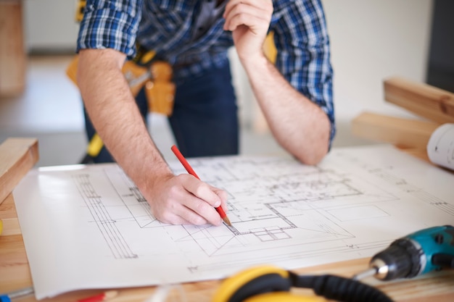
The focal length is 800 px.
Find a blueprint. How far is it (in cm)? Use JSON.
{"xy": [260, 217], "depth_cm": 114.9}
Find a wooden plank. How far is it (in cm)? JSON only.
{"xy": [394, 129], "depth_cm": 154.0}
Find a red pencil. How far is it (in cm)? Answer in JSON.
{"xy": [196, 176], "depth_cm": 115.8}
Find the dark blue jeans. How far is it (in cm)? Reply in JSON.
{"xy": [196, 116], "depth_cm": 183.0}
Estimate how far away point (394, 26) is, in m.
2.384
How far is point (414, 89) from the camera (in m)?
1.519
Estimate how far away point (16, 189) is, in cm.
124.4
